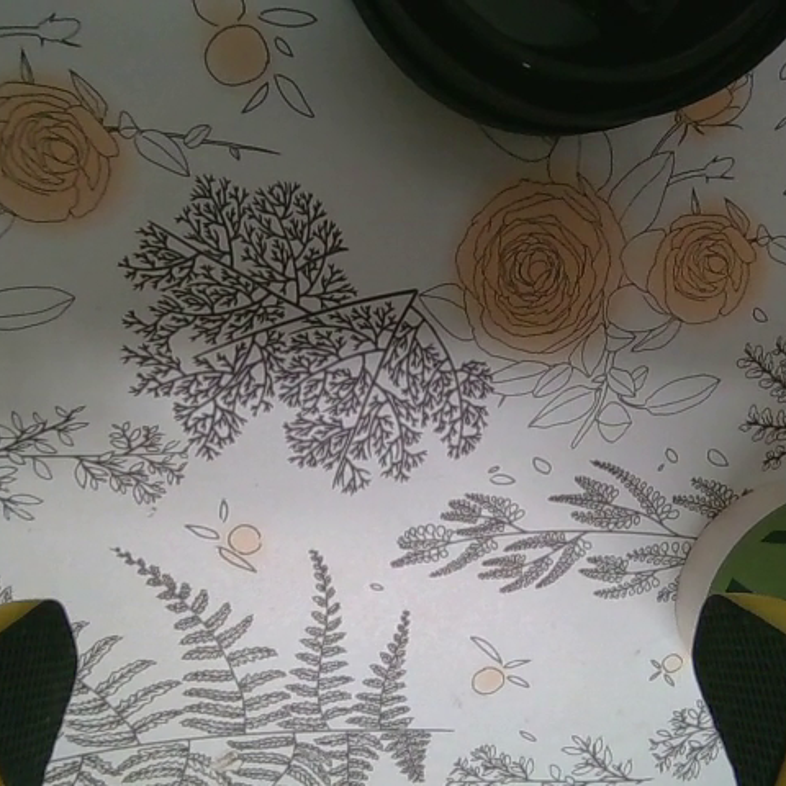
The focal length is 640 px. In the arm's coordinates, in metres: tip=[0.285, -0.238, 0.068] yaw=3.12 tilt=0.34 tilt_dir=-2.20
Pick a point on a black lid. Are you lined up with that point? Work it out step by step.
Black lid: at (526, 66)
Going straight down, the gripper lands at: (333, 504)
Offset right in the image ~ 0.030 m
Offset up in the image ~ 0.084 m
Image right, in the arm's axes = (cos(yaw), sin(yaw)) = (cos(3.12), sin(3.12)) = (-1.000, 0.022)
Image up, in the arm's axes = (-sin(yaw), cos(yaw)) = (-0.022, -1.000)
Move = offset right * image right + offset up * image up = 0.030 * (-1.000, 0.022) + 0.084 * (-0.022, -1.000) = (-0.032, -0.083) m
Target = tip + move = (0.285, -0.238) + (-0.032, -0.083) = (0.253, -0.321) m
Distance to move = sqrt((-0.032)**2 + (-0.083)**2) = 0.089 m
Lined up (within 0.02 m)? 0.089 >= 0.02, so no
